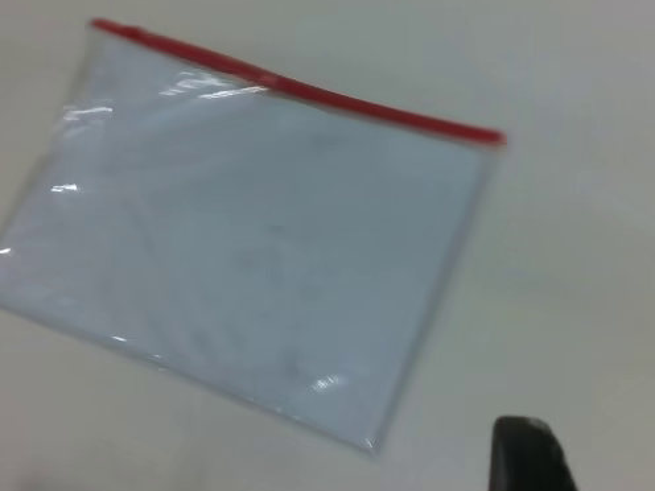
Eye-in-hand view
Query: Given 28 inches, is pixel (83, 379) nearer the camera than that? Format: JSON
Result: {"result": true}
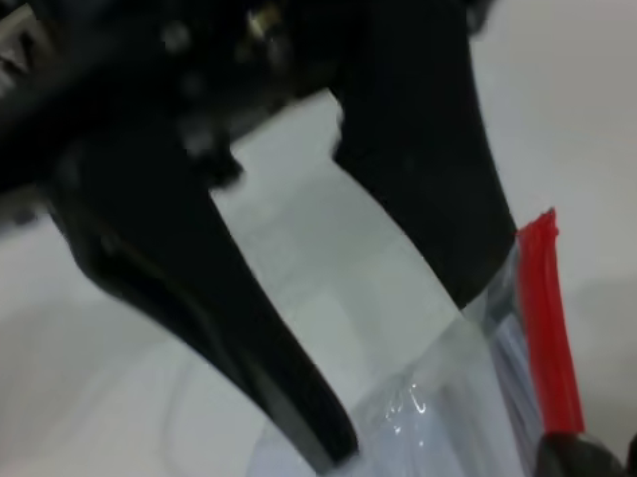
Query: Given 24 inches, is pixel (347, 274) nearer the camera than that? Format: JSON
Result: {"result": true}
